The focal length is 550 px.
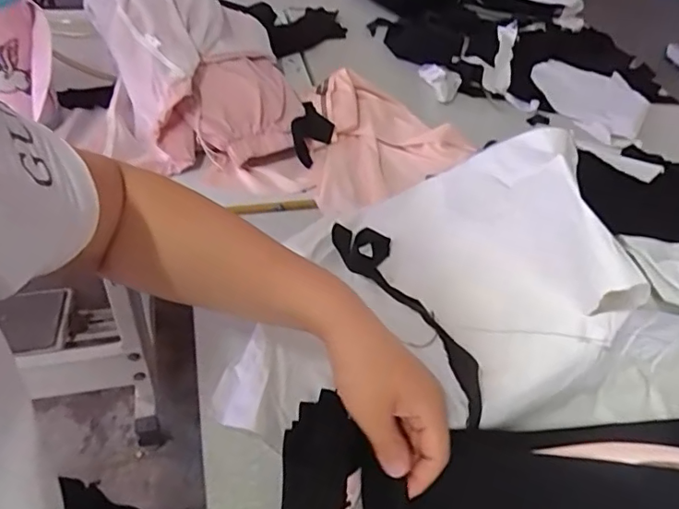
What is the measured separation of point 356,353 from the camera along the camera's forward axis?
1.230ft

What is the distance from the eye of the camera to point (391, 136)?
75.5cm

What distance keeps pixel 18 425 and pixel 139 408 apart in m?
0.972

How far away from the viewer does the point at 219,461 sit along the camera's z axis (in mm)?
426

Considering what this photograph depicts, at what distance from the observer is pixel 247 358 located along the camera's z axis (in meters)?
0.488

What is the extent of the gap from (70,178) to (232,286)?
0.137 m

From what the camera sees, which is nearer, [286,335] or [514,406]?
[514,406]

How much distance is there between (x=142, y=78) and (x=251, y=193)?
0.178 m

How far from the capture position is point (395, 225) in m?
0.556

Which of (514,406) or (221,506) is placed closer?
(221,506)

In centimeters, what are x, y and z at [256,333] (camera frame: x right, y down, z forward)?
(-7.5, 7.2, 49.8)

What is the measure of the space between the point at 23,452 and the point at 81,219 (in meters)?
0.130

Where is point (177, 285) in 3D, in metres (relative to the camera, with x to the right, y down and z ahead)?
(-0.125, 0.024, 0.422)

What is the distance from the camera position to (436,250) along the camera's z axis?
0.527m

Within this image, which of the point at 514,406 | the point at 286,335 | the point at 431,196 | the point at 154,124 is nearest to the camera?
the point at 514,406

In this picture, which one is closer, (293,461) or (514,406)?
(293,461)

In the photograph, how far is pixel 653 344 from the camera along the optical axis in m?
0.490

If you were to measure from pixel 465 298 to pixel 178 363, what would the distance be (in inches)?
42.67

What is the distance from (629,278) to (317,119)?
42.7 cm

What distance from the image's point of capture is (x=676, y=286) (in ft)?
1.572

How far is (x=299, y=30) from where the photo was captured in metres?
0.987

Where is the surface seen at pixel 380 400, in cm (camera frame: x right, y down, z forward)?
(2.8, 10.0, 37.6)

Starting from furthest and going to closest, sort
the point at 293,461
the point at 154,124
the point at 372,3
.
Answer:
the point at 372,3 > the point at 154,124 > the point at 293,461
